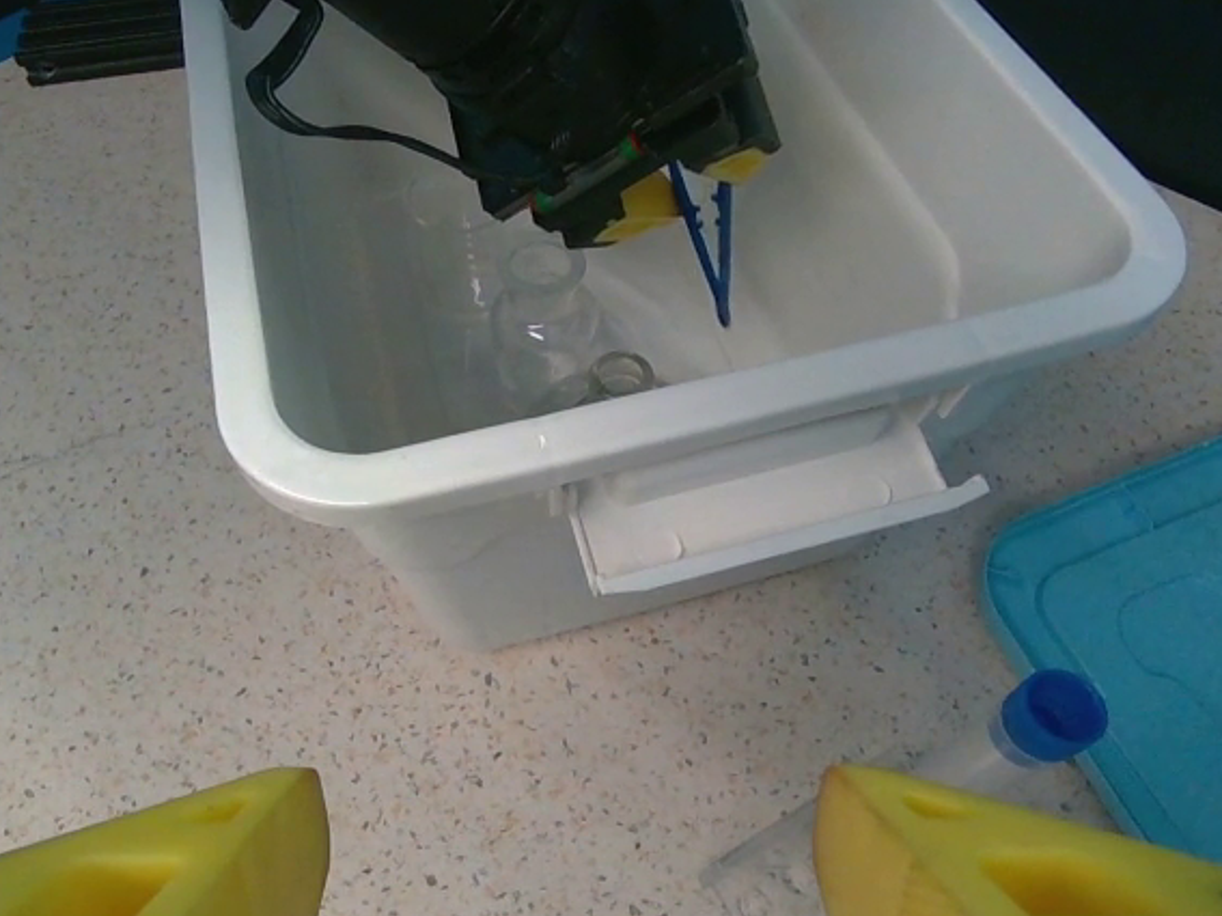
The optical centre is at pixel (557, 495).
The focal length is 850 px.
Write the position of the blue plastic lid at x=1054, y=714 relative to the camera as x, y, z, in mm, using the axes x right, y down, z forward.
=> (93, 41, 155)
